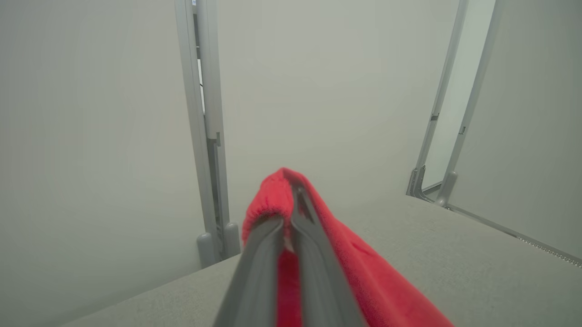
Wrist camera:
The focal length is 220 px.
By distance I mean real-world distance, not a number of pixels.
* **the point at (516, 291) to the point at (247, 27) straight line:** 0.655m
* **true distance the point at (334, 188) to the point at (195, 123):** 0.530m
* **measured depth of the point at (465, 27):** 0.910m
